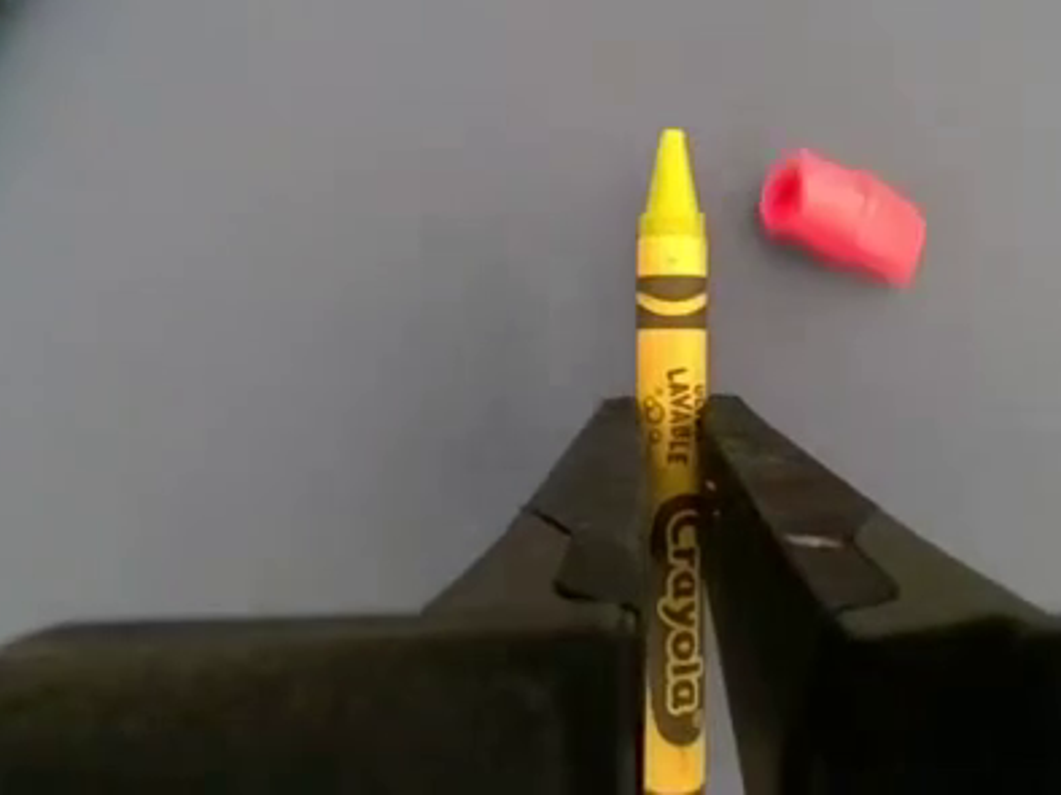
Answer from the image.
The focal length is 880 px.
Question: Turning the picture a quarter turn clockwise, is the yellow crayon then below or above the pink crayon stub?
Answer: Above

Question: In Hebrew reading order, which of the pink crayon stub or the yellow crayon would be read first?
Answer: The pink crayon stub

